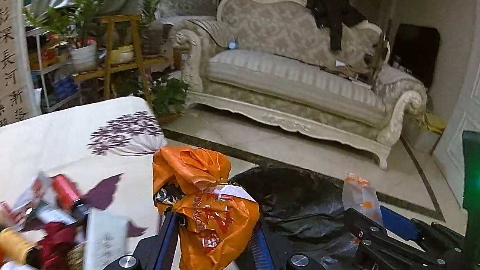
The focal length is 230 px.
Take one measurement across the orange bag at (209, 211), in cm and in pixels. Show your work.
Physical size ≈ 6.6 cm
Edges: (186, 146), (228, 264)
Size in pixels = √((228 - 186)² + (264 - 146)²) = 125 px
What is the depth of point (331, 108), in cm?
128.5
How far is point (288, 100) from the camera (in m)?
1.397
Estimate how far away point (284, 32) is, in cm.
167.4
